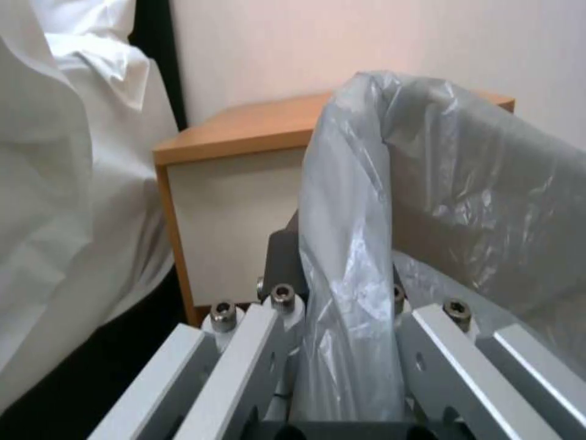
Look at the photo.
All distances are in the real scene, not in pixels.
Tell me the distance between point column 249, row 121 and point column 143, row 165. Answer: 16.1 cm
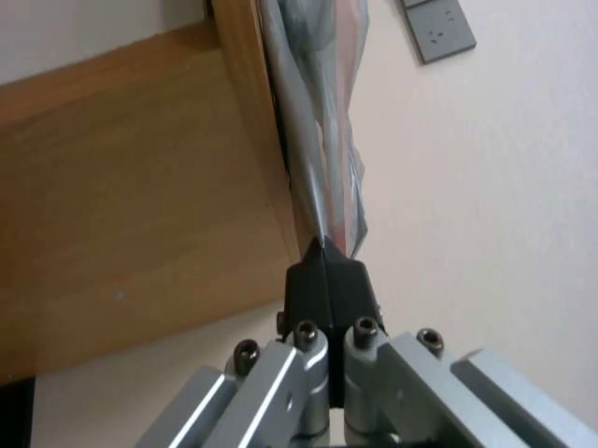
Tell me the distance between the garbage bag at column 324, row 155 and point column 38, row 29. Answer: 11.9 cm
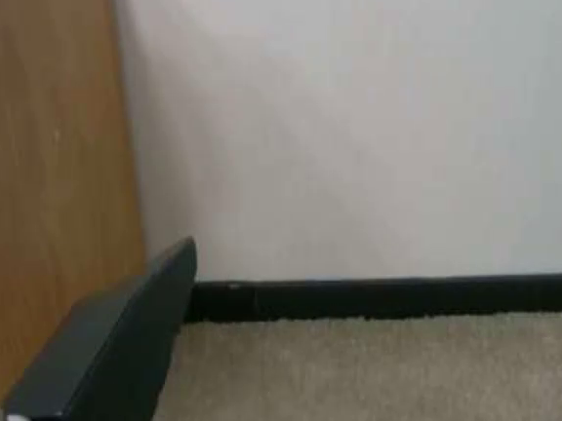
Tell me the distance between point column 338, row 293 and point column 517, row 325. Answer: 27.2 cm
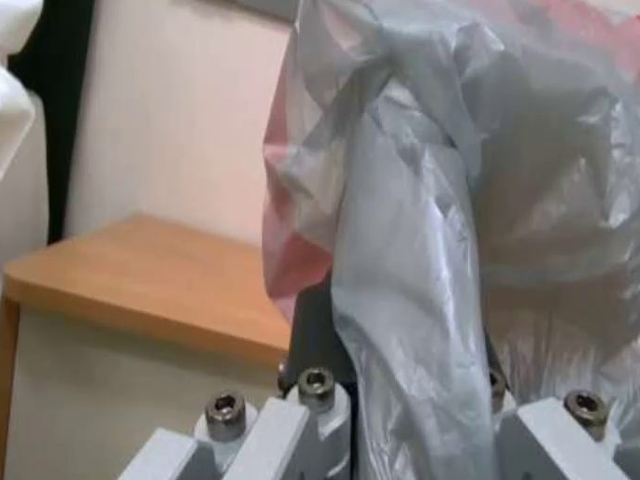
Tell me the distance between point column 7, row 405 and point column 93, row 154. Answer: 36.0 cm
